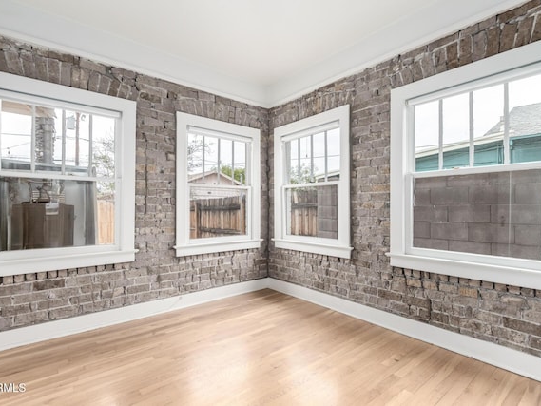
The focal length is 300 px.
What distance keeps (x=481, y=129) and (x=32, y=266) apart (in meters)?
4.05

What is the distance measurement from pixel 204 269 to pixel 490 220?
3.01 meters

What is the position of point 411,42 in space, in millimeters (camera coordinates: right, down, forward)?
(1307, -1497, 2854)

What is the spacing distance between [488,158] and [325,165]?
1.67 meters

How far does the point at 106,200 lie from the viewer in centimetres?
313

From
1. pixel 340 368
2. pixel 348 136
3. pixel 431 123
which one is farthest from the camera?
pixel 348 136

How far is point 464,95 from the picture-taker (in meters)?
2.66

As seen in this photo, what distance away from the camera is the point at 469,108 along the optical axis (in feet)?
8.66

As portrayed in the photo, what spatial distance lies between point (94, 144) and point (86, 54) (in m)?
0.86

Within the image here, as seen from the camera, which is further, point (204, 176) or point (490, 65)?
point (204, 176)

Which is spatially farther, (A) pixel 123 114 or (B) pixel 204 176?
(B) pixel 204 176

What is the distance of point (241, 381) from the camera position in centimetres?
212

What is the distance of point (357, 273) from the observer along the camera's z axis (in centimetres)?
334

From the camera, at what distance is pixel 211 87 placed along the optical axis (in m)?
3.83

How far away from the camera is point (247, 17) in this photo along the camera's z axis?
2.81m

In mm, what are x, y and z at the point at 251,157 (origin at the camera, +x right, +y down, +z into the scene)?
(-279, -658, 4349)

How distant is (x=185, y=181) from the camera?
11.8ft

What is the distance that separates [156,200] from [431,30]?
10.4ft

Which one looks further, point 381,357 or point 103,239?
point 103,239

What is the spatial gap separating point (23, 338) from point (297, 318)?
8.44 ft

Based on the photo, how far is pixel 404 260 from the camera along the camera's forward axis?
2.89 metres

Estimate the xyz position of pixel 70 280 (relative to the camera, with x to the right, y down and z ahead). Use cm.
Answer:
(-192, 75, 284)

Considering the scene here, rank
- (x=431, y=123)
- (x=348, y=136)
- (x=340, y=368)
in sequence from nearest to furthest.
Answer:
(x=340, y=368), (x=431, y=123), (x=348, y=136)
